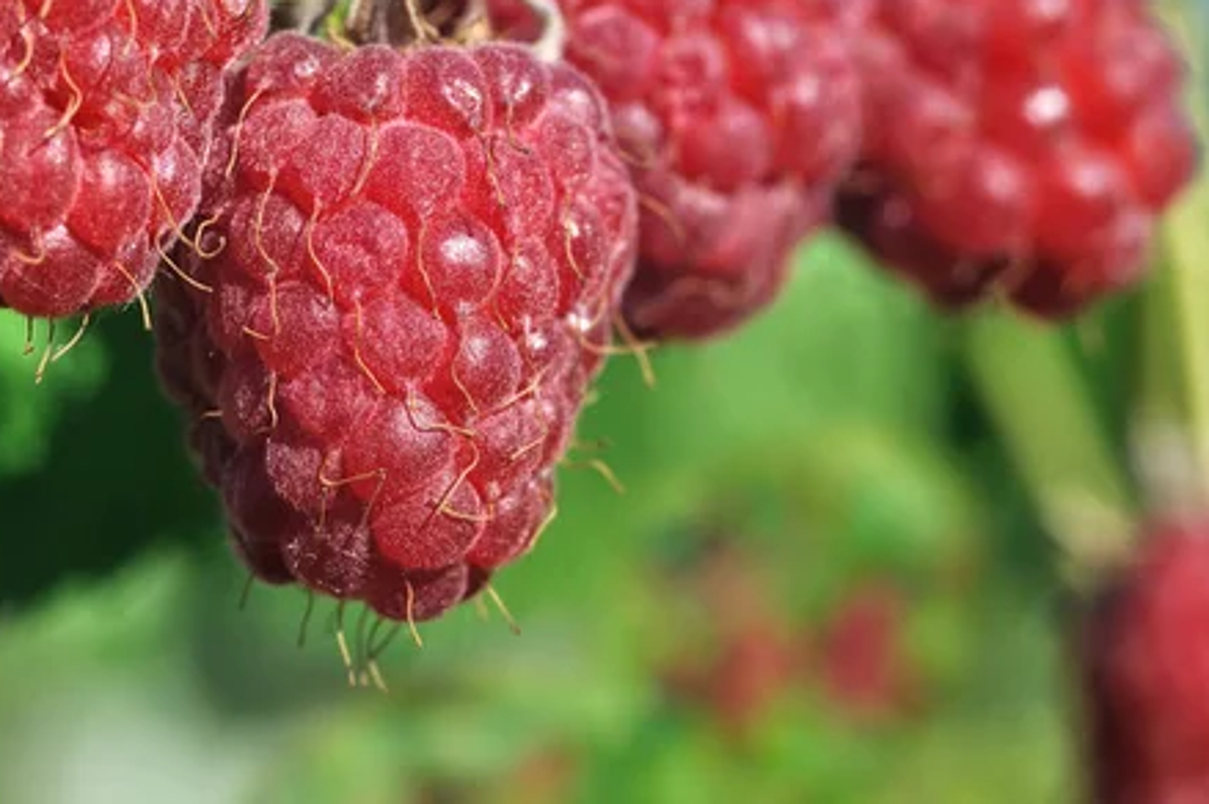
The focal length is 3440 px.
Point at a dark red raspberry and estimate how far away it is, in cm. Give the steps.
Location: (395, 309)
Opposite edges: (334, 596), (450, 50)
Apparent size = √((450 - 334)² + (596 - 50)²) = 558 px
True size ≈ 2.3 cm
Distance from the camera = focal length · true size / apparent size = 3440 · 2.3 / 558 = 14.2 cm
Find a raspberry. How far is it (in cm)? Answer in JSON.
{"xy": [20, 34], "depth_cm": 13.6}
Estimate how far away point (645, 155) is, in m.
0.17
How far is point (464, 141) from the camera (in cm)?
14.6
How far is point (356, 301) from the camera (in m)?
0.14
